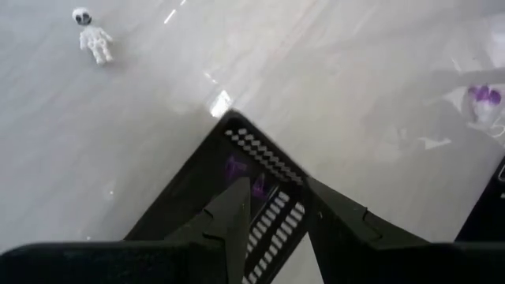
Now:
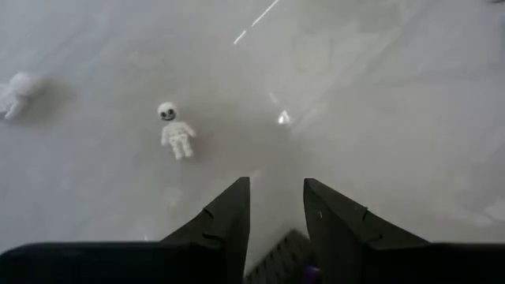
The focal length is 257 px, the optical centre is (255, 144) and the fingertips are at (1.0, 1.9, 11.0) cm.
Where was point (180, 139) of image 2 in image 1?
[99, 44]
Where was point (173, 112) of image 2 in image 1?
[88, 17]
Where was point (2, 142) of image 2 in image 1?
out of view
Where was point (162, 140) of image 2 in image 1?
[81, 45]
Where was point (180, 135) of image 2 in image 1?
[98, 40]
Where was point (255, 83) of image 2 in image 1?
out of view
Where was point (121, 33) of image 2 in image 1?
out of view
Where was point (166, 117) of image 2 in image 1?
[82, 22]
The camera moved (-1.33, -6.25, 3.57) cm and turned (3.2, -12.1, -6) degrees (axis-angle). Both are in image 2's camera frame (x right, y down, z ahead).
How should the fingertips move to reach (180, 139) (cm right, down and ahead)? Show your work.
Same point in image 1: (99, 44)
Lens distortion: small
Without the rotation = (99, 44) rotated by (-3.2, 12.1, 6) degrees = (177, 57)
Disparity in y = 57 - 139 = -82 px
Pixels from centre = 57 - 144 = -87 px
Depth = (focal length × move down - pixels from centre × move ahead) / disparity = (257 × (-6.25) - (-87) × 3.57) / (-82) = (-1606.25 - (-310.59)) / (-82) = -1295.66 / (-82) = 15.8 cm
Right of the camera = (x - centre x) × depth / focal length = (180 - 255) × 15.8 / 257 = -4.6 cm
Down from the camera = (y - centre y) × depth / focal length = (139 - 144) × 15.8 / 257 = -0.3 cm
From the fingertips = (right, down, depth) - fingertips = (-4.6, -0.3, 15.8) - (1.0, 1.9, 11.0) = (-5.6, -2.2, 4.8) cm
Is that point where the fingertips would close? no
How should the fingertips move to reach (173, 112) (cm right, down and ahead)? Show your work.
Same point in image 1: (88, 17)
Lens distortion: small
Without the rotation = (88, 17) rotated by (-3.2, 12.1, 6) degrees = (171, 34)
Disparity in y = 34 - 112 = -78 px
Pixels from centre = 34 - 144 = -110 px
Depth = (focal length × move down - pixels from centre × move ahead) / disparity = (257 × (-6.25) - (-110) × 3.57) / (-78) = (-1606.25 - (-392.7)) / (-78) = -1213.55 / (-78) = 15.6 cm
Right of the camera = (x - centre x) × depth / focal length = (173 - 255) × 15.6 / 257 = -5.0 cm
Down from the camera = (y - centre y) × depth / focal length = (112 - 144) × 15.6 / 257 = -1.9 cm
From the fingertips = (right, down, depth) - fingertips = (-5.0, -1.9, 15.6) - (1.0, 1.9, 11.0) = (-6.0, -3.8, 4.6) cm
Is that point where the fingertips would close? no
